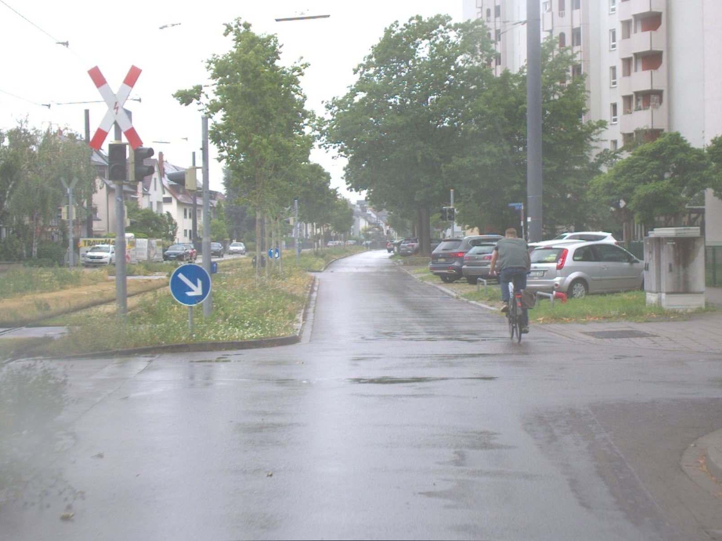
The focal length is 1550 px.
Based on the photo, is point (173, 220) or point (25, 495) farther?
point (173, 220)

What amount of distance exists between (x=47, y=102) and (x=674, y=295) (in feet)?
45.1

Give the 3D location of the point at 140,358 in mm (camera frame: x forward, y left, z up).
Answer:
(22468, 3212, -1273)

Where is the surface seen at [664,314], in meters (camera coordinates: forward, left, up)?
(29.25, -5.73, -0.83)

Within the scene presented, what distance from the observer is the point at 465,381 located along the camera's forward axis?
16615 mm

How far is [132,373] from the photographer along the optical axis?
73.4 ft

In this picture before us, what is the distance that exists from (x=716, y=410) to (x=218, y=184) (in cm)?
1437

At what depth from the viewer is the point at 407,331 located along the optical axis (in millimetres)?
22319

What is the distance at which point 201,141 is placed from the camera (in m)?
22.5

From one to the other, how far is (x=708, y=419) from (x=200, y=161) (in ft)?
36.5

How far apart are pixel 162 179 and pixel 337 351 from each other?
3623mm

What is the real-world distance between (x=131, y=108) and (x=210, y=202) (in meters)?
1.90

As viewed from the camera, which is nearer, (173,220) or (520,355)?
(520,355)

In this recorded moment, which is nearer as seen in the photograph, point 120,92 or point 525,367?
point 525,367

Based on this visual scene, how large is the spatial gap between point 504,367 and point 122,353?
568cm

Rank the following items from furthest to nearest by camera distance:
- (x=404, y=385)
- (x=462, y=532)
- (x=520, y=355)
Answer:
1. (x=520, y=355)
2. (x=404, y=385)
3. (x=462, y=532)

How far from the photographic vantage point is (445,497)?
30.9 feet

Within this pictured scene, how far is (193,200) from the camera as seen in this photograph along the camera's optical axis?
73.9 feet

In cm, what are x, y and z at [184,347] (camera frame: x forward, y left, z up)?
(2130, 244, -106)

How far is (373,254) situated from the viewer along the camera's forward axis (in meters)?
22.1

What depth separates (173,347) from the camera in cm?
2107

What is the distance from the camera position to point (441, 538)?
8.10m

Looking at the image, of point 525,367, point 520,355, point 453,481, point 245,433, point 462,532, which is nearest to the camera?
point 462,532
